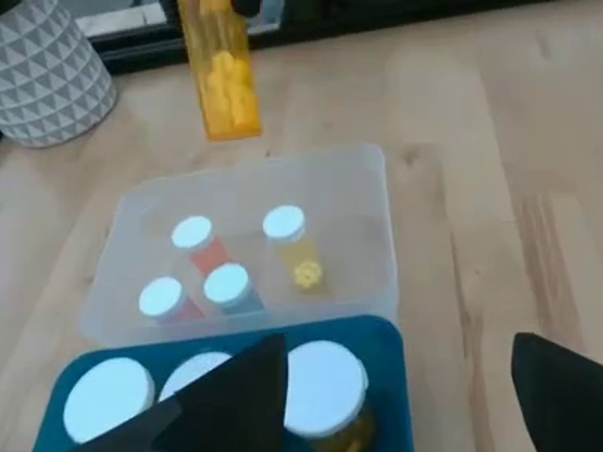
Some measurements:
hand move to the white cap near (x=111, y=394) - 134 mm left; 83 mm down; 107 mm forward
